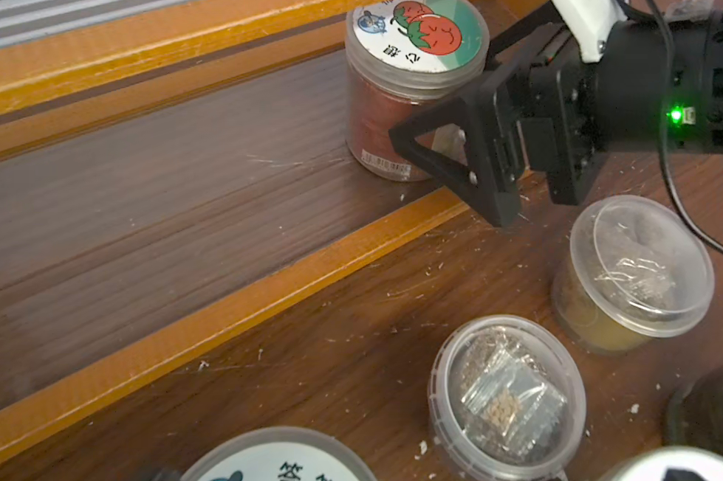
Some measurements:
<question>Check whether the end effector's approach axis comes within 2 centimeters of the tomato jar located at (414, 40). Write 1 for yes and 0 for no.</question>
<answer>0</answer>
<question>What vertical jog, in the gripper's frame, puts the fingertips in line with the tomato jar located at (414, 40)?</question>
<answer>3.0 centimeters up.</answer>
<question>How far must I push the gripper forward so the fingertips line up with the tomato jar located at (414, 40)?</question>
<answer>About 21.7 centimeters.</answer>
